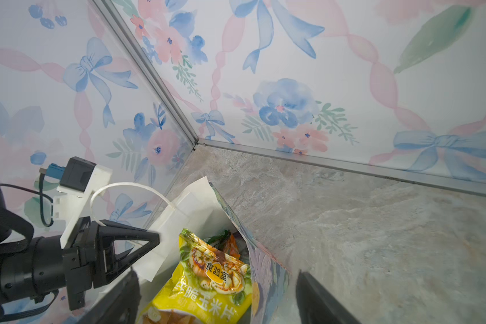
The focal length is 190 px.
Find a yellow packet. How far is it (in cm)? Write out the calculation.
Location: (197, 308)
Edges: (168, 280), (240, 317)
Size in the image = √((240 - 168)² + (317 - 280)²) = 81 px
Actual size ≈ 10.4 cm
Distance from the camera = focal length × actual size / size in the image = 190 × 10.4 / 81 = 24.4 cm
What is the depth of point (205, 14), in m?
0.398
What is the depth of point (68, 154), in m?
0.493
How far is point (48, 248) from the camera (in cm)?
21.7
